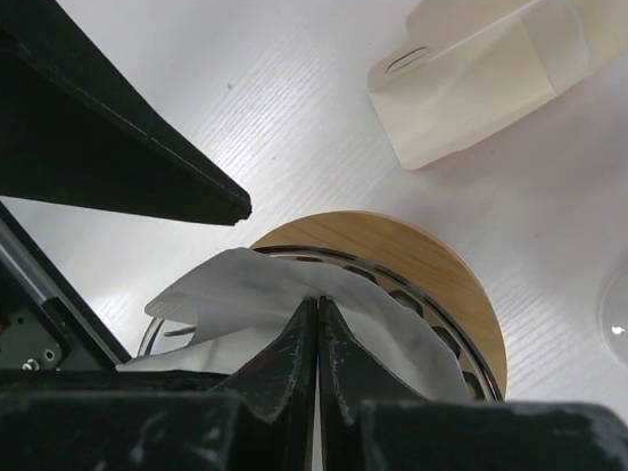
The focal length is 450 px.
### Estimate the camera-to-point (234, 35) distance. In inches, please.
12.6 inches

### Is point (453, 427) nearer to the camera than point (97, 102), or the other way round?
point (453, 427)

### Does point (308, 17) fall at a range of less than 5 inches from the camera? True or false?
false

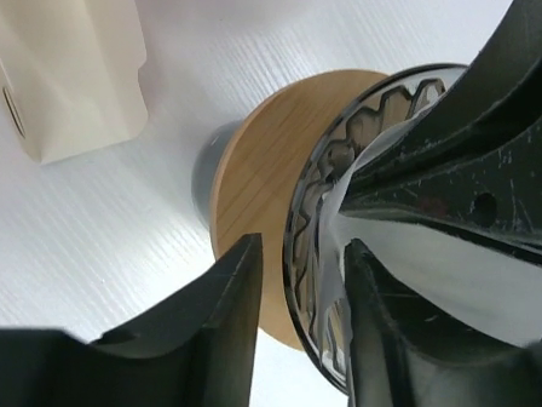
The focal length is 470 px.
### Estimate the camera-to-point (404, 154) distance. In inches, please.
4.9 inches

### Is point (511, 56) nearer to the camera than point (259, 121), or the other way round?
point (511, 56)

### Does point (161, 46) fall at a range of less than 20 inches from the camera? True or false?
true

